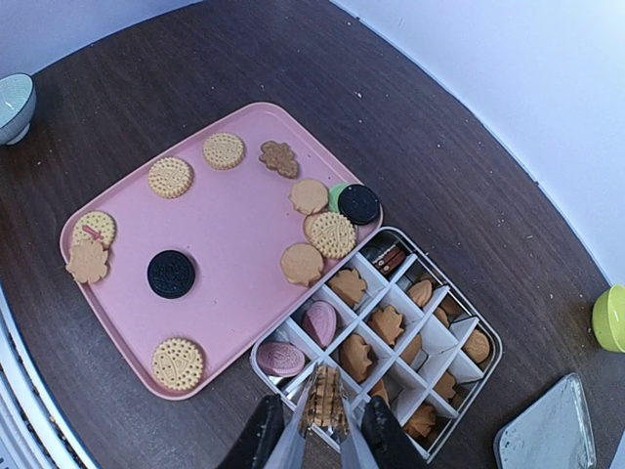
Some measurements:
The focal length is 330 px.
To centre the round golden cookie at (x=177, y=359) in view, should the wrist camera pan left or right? left
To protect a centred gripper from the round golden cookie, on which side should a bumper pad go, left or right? left
